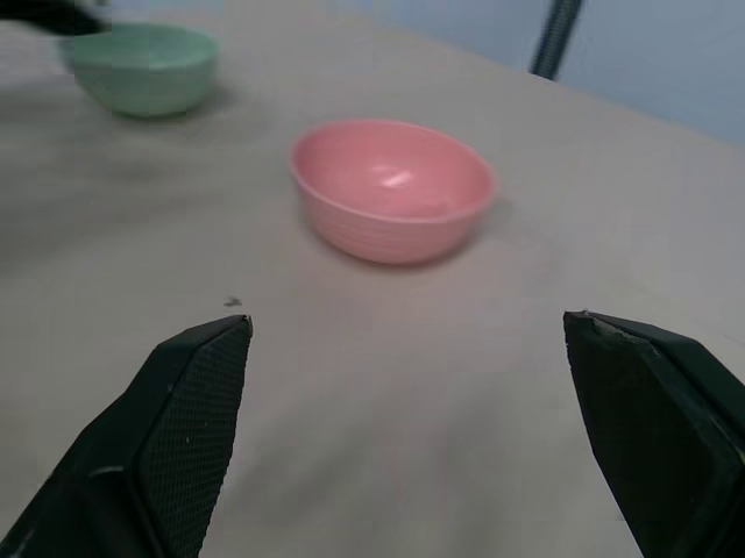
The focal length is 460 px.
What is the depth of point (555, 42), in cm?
84.4
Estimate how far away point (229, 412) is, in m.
0.087
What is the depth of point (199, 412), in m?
0.073
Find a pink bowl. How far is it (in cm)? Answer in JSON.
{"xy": [390, 187], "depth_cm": 34.3}
